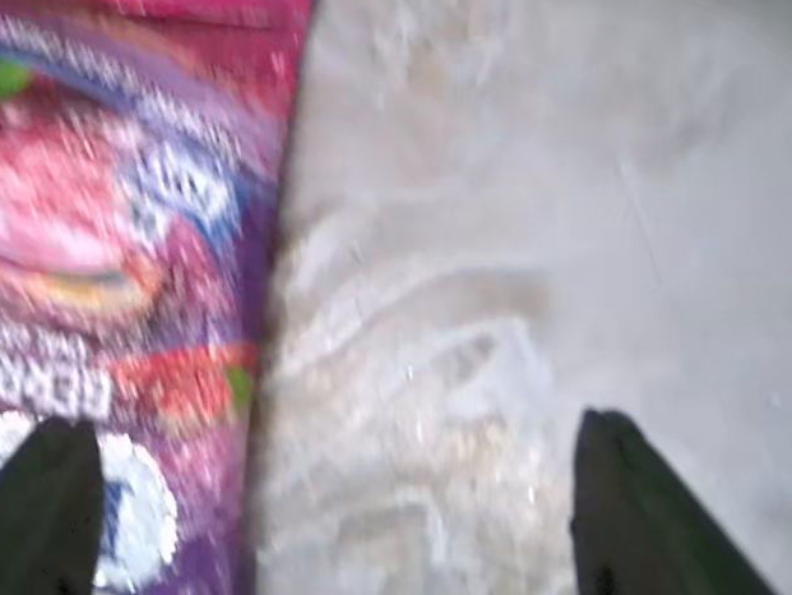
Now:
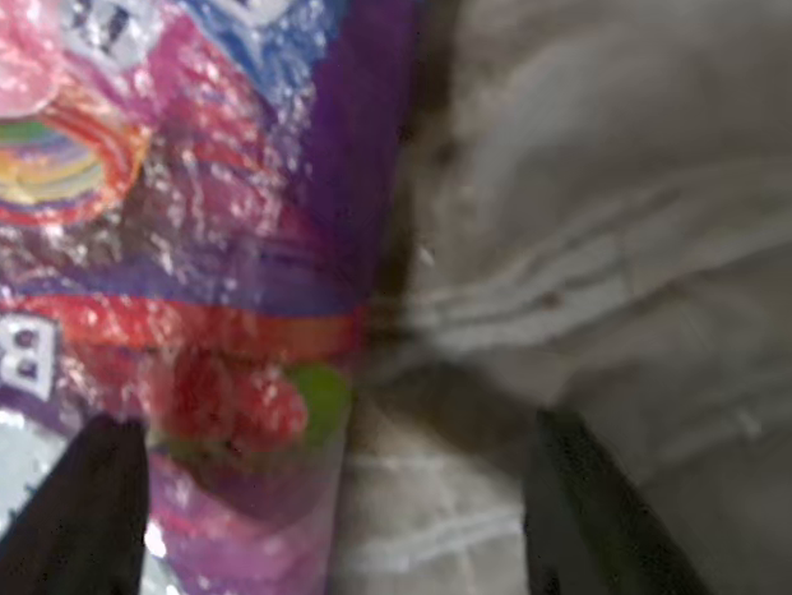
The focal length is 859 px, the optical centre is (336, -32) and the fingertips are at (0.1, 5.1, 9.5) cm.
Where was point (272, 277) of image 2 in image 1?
[221, 333]
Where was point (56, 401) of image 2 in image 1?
[111, 414]
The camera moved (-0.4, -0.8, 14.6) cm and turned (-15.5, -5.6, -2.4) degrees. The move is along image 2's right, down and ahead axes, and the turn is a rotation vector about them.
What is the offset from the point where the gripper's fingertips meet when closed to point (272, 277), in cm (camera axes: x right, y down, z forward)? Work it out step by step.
Same point in image 1: (221, 333)
Lens distortion: small, but non-square pixels can throw off triangulation
Estimated depth ≈ 9.4 cm
Right of the camera ≈ -0.7 cm
Down from the camera ≈ 3.2 cm
Offset = (right, down, depth) − fingertips = (-0.7, 3.2, 9.4) − (0.1, 5.1, 9.5) = (-0.8, -1.9, -0.1) cm
Between the fingers? maybe
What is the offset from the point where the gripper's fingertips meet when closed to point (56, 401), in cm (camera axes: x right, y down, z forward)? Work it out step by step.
Same point in image 1: (111, 414)
Lens distortion: small, but non-square pixels can throw off triangulation
Estimated depth ≈ 10.8 cm
Right of the camera ≈ -3.5 cm
Down from the camera ≈ 5.1 cm
Offset = (right, down, depth) − fingertips = (-3.5, 5.1, 10.8) − (0.1, 5.1, 9.5) = (-3.6, 0.0, 1.3) cm
Between the fingers? maybe
